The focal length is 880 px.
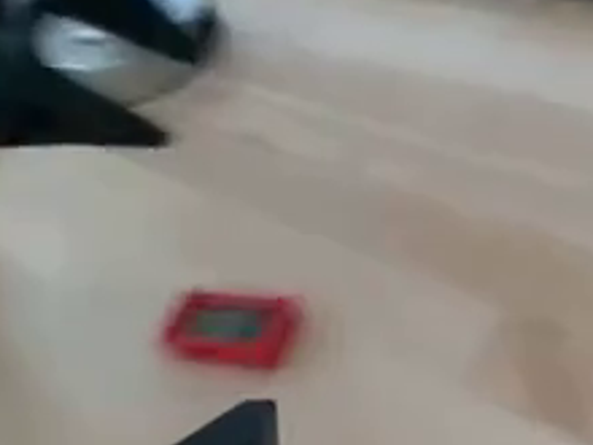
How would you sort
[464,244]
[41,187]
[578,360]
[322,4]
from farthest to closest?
[322,4] → [41,187] → [464,244] → [578,360]

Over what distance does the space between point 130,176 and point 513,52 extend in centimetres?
25.2

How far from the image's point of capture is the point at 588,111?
476mm

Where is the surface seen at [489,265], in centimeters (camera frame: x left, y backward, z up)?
(-9.4, -41.8, -2.1)

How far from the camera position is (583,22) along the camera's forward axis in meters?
0.539

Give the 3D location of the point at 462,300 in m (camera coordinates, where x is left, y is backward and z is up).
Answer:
(-0.079, -0.408, -0.037)

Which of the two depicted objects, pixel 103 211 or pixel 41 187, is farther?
pixel 41 187

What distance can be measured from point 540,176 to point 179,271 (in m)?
0.202

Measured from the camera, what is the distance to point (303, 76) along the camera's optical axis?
0.596 m

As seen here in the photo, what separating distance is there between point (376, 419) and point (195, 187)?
221 mm

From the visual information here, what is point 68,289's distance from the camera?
1.680 feet

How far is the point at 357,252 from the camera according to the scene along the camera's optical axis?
0.455 metres

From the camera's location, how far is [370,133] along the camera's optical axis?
0.527 metres

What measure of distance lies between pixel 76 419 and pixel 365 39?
0.318 meters

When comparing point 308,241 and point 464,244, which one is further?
point 308,241

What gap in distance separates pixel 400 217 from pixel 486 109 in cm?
9.5

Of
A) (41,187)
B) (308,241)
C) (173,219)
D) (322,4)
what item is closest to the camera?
(308,241)

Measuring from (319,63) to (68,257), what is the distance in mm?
208

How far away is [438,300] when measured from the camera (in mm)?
413

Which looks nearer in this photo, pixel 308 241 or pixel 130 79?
pixel 308 241

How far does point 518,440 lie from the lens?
343 mm

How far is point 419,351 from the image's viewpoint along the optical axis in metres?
0.393

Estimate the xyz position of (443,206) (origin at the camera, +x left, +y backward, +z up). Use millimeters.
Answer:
(-78, -460, 8)
